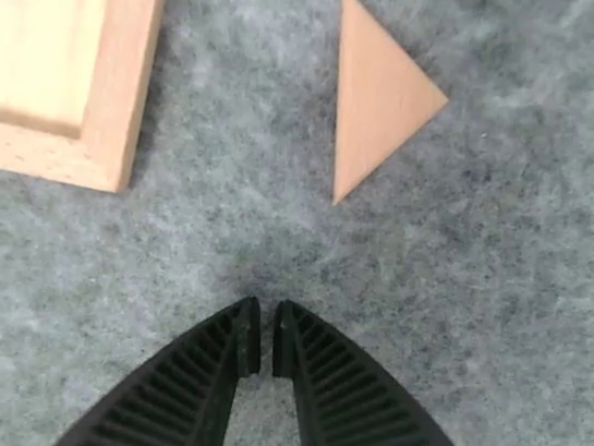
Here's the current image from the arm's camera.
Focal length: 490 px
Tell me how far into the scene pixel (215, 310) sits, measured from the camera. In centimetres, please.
12.2 cm.
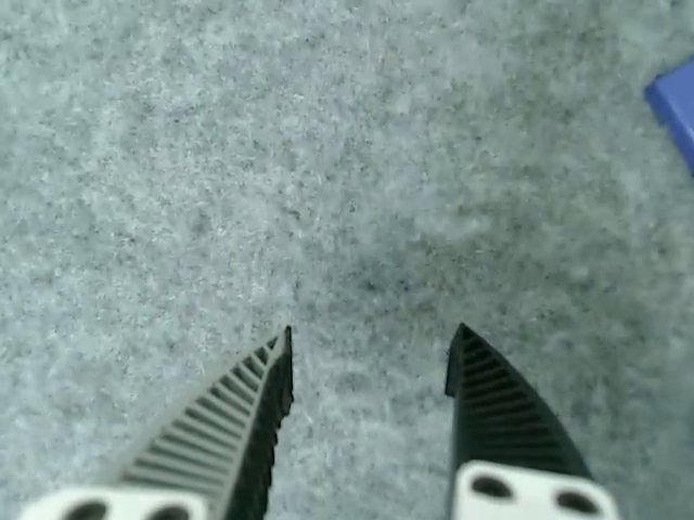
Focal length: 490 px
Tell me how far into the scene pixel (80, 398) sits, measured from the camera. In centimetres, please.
16.6 cm.
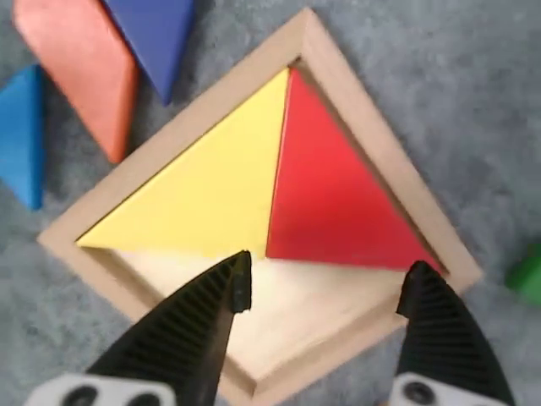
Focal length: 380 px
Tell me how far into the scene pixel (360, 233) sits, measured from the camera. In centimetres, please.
14.4 cm.
